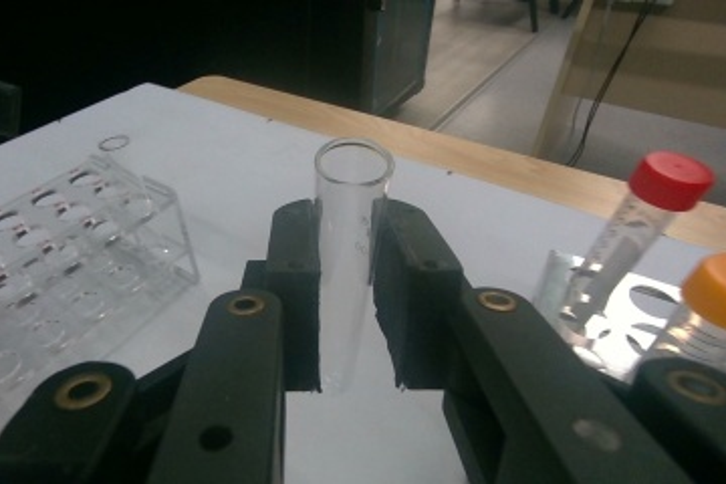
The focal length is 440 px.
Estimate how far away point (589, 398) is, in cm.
5.1
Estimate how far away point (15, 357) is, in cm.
20.5
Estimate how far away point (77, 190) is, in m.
0.252
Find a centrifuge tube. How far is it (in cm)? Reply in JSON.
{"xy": [672, 178], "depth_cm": 14.0}
